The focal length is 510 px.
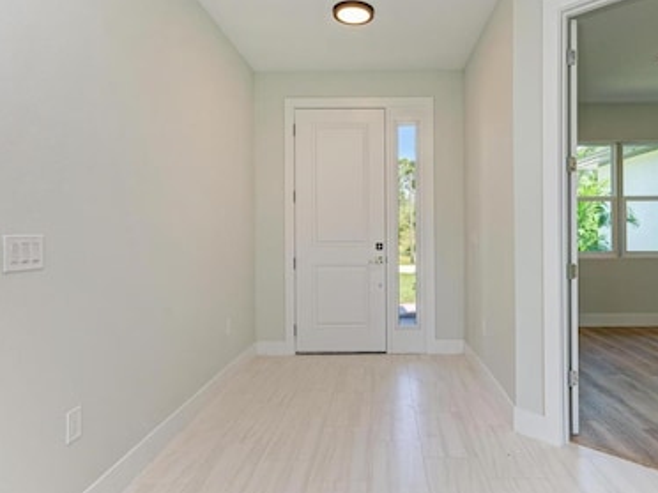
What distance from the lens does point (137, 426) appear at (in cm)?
238

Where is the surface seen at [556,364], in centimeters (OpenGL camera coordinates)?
(114, -59, -243)

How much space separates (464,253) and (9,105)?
11.2ft

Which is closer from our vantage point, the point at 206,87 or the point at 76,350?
the point at 76,350

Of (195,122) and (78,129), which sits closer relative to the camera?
(78,129)

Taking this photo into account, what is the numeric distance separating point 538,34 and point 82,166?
2.19 m

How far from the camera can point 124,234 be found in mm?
2273

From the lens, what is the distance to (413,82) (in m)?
4.29

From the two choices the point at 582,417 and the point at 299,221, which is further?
the point at 299,221

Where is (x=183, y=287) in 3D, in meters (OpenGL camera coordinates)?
(-0.80, -0.22, -2.94)

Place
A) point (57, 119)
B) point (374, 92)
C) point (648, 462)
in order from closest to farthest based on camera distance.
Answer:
point (57, 119), point (648, 462), point (374, 92)

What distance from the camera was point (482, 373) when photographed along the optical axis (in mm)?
3540

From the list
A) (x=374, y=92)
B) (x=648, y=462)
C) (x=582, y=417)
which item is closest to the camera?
(x=648, y=462)

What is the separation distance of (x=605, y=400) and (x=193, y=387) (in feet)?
8.30

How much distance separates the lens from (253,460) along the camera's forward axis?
243 cm

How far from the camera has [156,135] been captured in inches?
101

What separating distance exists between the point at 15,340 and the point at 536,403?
228cm

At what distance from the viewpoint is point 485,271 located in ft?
11.1

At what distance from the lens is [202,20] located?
3.17 meters

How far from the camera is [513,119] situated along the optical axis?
2614 mm

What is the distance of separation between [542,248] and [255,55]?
2.72 metres

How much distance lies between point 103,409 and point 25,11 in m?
1.45

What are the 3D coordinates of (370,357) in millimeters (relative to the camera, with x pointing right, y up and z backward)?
(371, -937, -4283)
